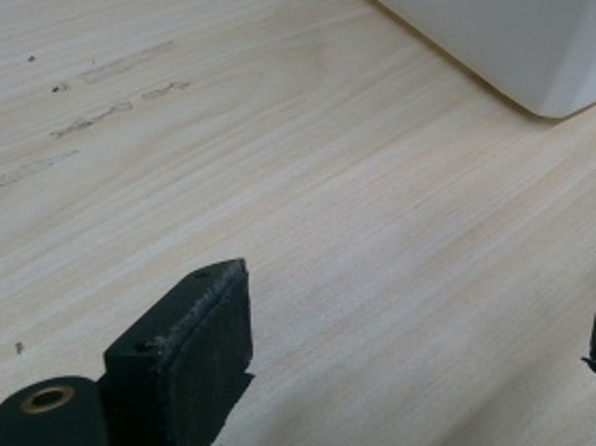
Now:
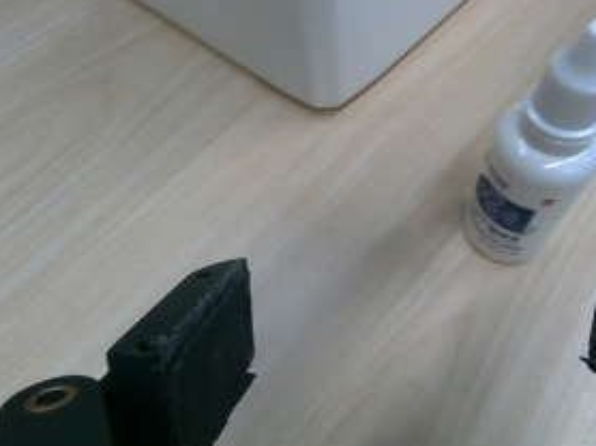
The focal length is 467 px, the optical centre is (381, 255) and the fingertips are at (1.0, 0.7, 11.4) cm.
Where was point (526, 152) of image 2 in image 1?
out of view
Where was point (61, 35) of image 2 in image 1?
[279, 3]
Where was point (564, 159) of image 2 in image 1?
out of view
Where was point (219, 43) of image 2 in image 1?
[441, 37]
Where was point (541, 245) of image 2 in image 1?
out of view
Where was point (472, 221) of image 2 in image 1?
out of view
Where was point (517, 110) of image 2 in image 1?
out of view
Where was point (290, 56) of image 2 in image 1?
[539, 53]
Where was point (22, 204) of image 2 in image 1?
[225, 146]
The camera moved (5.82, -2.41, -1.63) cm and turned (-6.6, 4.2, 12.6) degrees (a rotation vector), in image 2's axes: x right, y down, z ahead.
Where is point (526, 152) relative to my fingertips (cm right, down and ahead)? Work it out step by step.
Same point in image 1: out of view, so can't triangulate
Depth ≈ 12.3 cm
Right of the camera = (x − centre x) × depth / focal length = (526 − 381) × 12.3 / 467 = 3.8 cm
Down from the camera = (y − centre y) × depth / focal length = (152 − 255) × 12.3 / 467 = -2.7 cm
Offset = (right, down, depth) − fingertips = (3.8, -2.7, 12.3) − (1.0, 0.7, 11.4) = (2.8, -3.4, 0.9) cm
Between the fingers? no
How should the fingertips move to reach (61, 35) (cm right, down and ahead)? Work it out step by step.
Same point in image 1: (279, 3)
Lens distortion: small
Without the rotation = (279, 3) rotated by (6.6, -4.2, -12.6) degrees = (170, -42)
Disparity in x = 170 − 61 = 109 px
Pixels from centre = 170 − 381 = -211 px
Depth = (focal length × move right − pixels from centre × move ahead) / disparity = (467 × 5.82 − (-211) × (-1.63)) / 109 = (2717.94 − 343.93) / 109 = 2374.01 / 109 = 21.8 cm
Right of the camera ≈ -15.2 cm
Down from the camera ≈ -10.4 cm
Offset = (right, down, depth) − fingertips = (-15.2, -10.4, 21.8) − (1.0, 0.7, 11.4) = (-16.2, -11.1, 10.4) cm
Between the fingers? no
